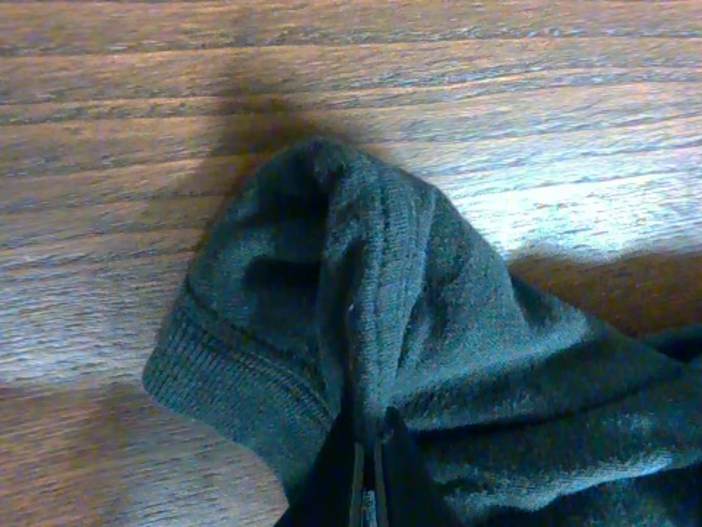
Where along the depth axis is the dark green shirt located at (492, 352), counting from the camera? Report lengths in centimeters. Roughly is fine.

11

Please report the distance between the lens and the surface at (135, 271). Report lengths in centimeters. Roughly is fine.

9

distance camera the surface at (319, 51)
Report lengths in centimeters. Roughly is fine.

9

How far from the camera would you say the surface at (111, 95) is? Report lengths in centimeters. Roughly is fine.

8

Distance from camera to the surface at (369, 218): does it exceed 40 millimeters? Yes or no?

Yes

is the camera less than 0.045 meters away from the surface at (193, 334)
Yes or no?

No

